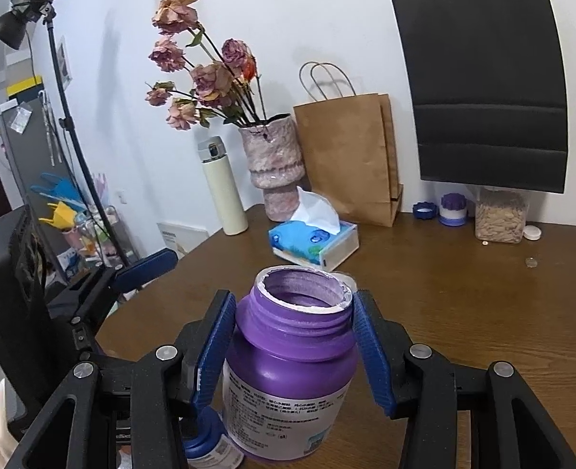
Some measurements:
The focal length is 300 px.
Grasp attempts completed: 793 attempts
**How far is the point seen at column 293, row 368 from me, looking through this camera? Roughly is fine.**
about 102 millimetres

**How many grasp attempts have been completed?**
793 grasp attempts have been completed.

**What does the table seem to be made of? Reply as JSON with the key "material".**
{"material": "wood"}

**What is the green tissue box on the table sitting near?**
The tissue box is blue and white rather than green, and it sits near the base of the vase.

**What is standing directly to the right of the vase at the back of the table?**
It is a brown shopping bag with handles.

